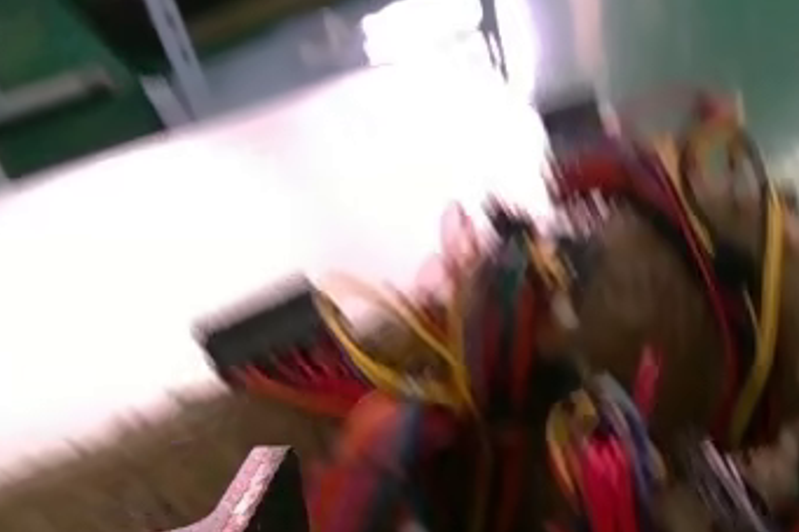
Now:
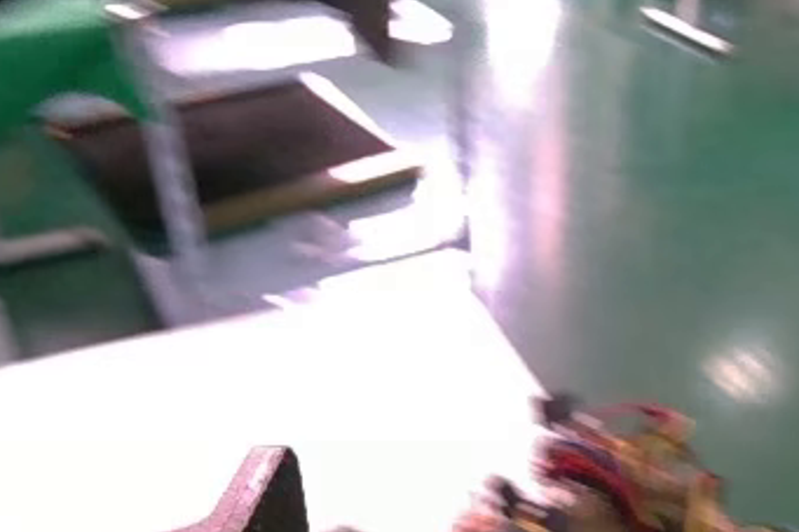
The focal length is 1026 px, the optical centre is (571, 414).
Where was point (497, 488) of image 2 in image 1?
[496, 213]
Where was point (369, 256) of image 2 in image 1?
[381, 53]
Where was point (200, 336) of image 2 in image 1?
[202, 143]
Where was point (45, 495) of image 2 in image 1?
[36, 329]
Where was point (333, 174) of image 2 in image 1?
out of view
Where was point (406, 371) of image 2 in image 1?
[421, 157]
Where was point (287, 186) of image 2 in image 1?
out of view
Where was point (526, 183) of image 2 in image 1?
out of view
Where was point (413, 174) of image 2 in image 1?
out of view
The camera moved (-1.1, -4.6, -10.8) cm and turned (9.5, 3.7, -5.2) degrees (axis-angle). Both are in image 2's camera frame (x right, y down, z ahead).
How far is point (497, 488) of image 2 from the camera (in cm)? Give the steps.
Match in image 1: (496, 213)
Lens distortion: small
Without the rotation = (496, 213) rotated by (-9.5, -3.7, 5.2) degrees = (442, 376)
Disparity in y = 376 - 488 = -112 px
Pixels from centre = 376 - 414 = -38 px
Depth = (focal length * move down - pixels from centre * move ahead) / disparity = (1026 * (-4.6) - (-38) * (-10.8)) / (-112) = (-4719.6 - 410.4) / (-112) = -5130 / (-112) = 45.8 cm
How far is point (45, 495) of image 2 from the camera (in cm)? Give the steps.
Match in image 1: (36, 329)
Lens distortion: small
Without the rotation = (36, 329) rotated by (-9.5, -3.7, 5.2) degrees = (-46, 446)
Disparity in x = -46 - 45 = -91 px
Pixels from centre = -46 - 571 = -617 px
Depth = (focal length * move right - pixels from centre * move ahead) / disparity = (1026 * (-1.1) - (-617) * (-10.8)) / (-91) = (-1128.6 - 6663.6) / (-91) = -7792.2 / (-91) = 85.6 cm
